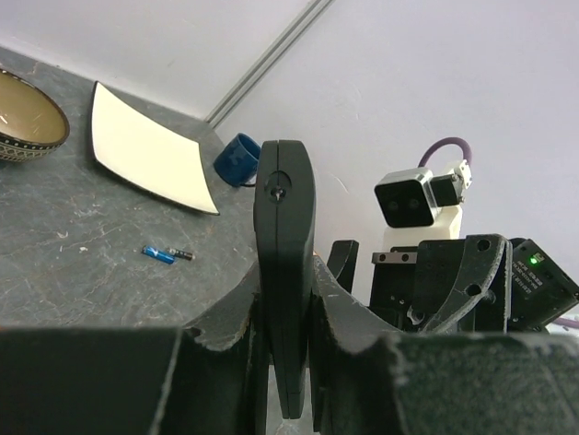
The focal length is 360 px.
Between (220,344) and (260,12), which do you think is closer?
(220,344)

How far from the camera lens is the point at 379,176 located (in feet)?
2.610

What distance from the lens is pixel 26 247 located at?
0.344 m

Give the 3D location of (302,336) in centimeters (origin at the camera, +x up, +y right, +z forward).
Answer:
(-3.5, 0.4, 10.6)

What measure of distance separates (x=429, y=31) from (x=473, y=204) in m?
0.371

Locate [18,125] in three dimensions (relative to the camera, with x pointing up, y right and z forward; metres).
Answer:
(0.103, -0.304, 0.406)

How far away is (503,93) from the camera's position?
691 millimetres

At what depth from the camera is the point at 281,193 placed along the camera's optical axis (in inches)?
3.34

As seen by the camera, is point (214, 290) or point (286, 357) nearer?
point (286, 357)

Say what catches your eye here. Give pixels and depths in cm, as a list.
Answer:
- remote control [283, 237]: 8.1 cm

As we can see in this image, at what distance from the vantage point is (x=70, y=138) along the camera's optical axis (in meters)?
0.494

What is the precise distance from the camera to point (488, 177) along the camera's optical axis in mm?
706

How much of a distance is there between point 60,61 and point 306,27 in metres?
0.532

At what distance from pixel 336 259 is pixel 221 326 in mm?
213

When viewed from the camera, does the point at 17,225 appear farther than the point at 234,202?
No

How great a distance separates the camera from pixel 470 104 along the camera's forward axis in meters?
0.716

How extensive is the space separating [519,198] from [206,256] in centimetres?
59.4

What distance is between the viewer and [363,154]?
811mm
